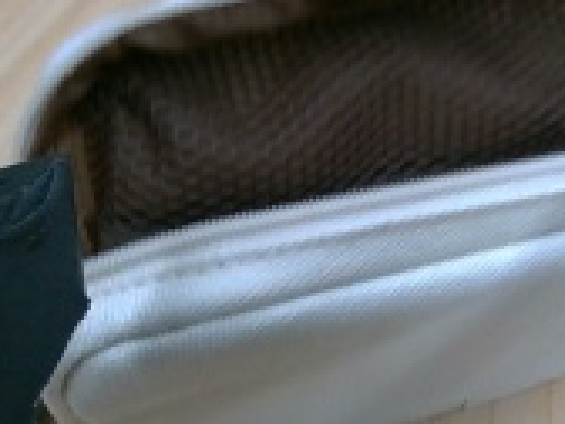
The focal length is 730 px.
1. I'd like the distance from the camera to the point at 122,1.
Approximately 0.310 m
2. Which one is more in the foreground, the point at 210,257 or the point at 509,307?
The point at 210,257
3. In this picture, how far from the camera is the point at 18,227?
Approximately 0.082 m
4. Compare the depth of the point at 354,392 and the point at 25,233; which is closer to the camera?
The point at 25,233
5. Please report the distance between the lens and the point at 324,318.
Approximately 0.125 m
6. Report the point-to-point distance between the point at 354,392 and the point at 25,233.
Approximately 0.099 m
